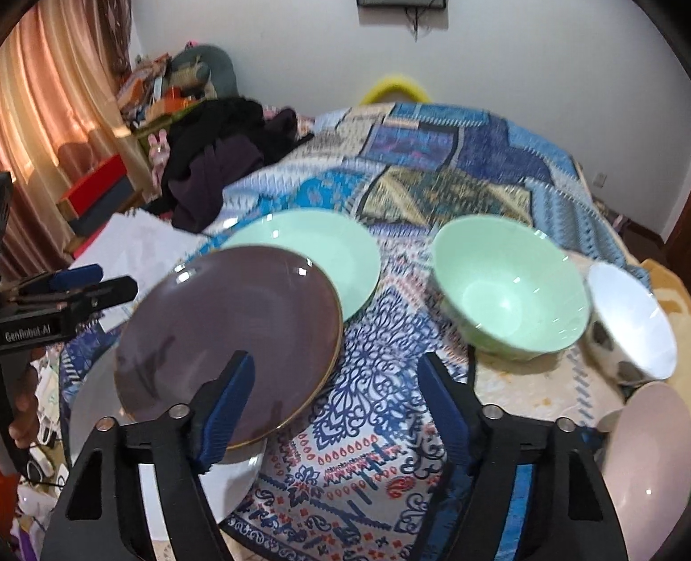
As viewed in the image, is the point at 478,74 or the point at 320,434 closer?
the point at 320,434

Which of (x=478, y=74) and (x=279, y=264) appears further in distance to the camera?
(x=478, y=74)

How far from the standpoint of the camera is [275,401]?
154mm

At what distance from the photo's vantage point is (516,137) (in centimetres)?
48.2

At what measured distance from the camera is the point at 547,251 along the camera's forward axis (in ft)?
0.677

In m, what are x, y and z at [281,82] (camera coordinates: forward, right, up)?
(1.193, -0.334, 1.088)

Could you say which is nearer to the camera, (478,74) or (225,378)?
(225,378)

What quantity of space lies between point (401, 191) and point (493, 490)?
350 mm

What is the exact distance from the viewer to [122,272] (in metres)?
0.493

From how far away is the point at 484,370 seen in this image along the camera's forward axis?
0.167 meters

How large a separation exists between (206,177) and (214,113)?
0.210 meters

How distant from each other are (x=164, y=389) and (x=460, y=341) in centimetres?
23.4

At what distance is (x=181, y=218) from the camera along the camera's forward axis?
50.1 cm

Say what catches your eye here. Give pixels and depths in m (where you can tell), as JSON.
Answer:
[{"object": "white bowl", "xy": [632, 318]}, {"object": "pink dish", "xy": [645, 461]}, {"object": "white plate", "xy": [97, 416]}, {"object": "green bowl", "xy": [507, 287], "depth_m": 0.228}, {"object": "dark purple plate", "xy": [226, 345], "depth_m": 0.203}, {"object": "mint green plate", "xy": [315, 256]}]

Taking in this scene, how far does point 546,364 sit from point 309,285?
7.95 inches

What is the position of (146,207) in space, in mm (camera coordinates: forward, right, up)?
(701, -639, 242)

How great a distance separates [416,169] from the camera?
38.9 cm

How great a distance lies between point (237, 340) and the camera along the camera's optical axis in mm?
204
